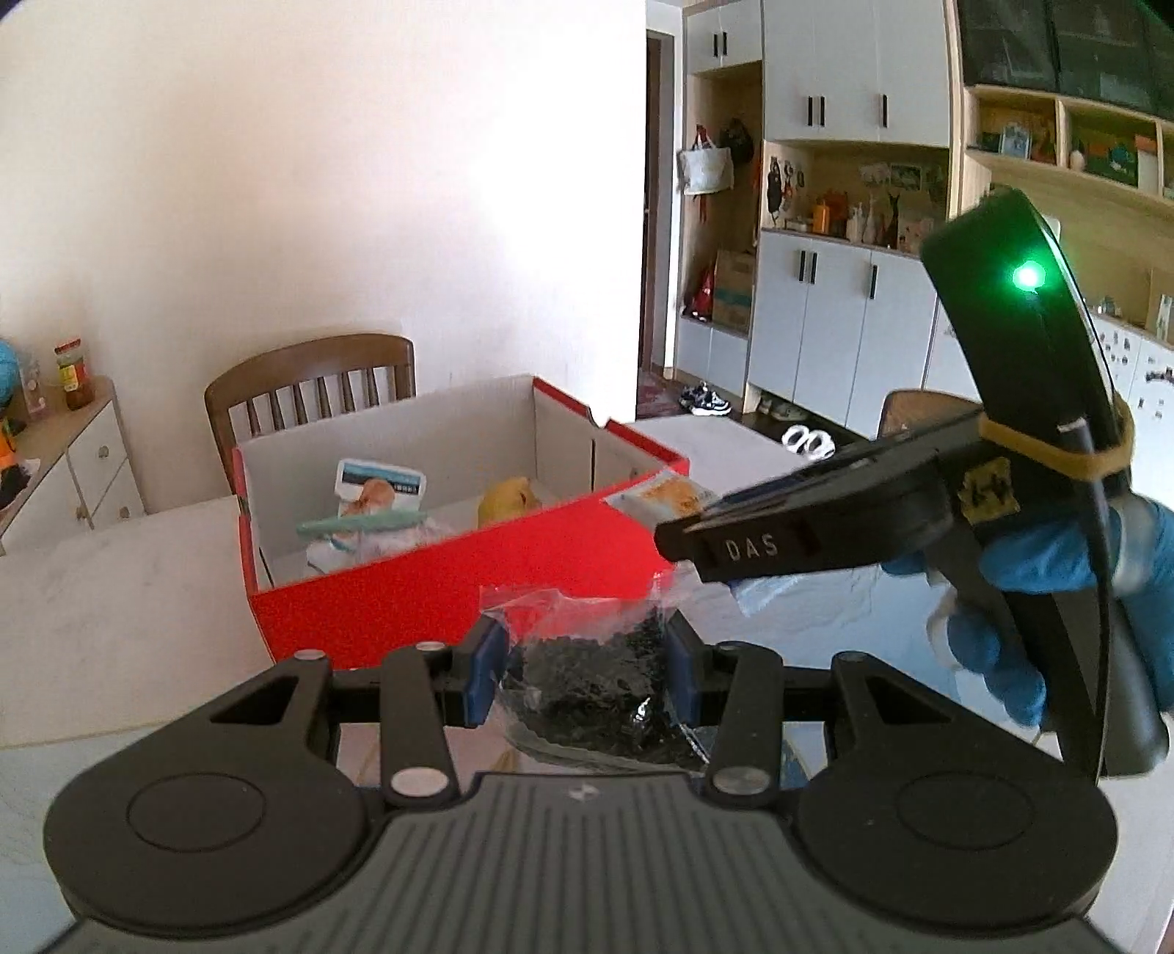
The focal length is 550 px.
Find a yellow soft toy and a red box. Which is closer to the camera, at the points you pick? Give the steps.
Yellow soft toy: pixel (511, 498), depth: about 43.0 cm
Red box: pixel (478, 435), depth: about 49.8 cm
Depths: 43.0 < 49.8
Closer to the camera: yellow soft toy
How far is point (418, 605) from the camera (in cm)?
28.1
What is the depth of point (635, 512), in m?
0.26
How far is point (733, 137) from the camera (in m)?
2.58
